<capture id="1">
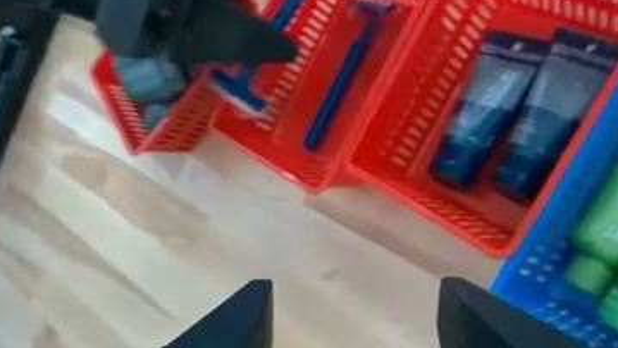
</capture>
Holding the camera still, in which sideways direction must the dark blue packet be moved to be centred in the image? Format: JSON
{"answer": "left"}

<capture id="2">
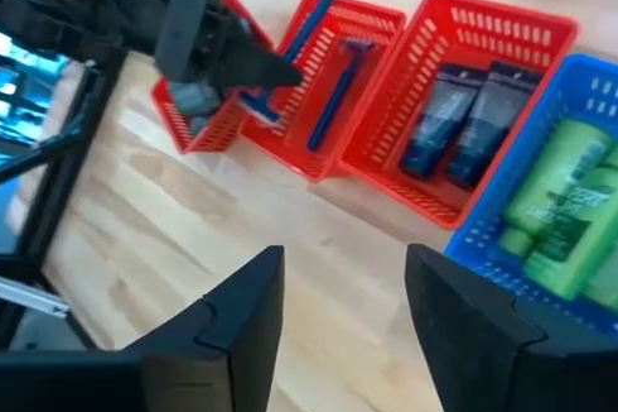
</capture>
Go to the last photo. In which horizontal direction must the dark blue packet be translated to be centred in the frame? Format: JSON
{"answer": "left"}

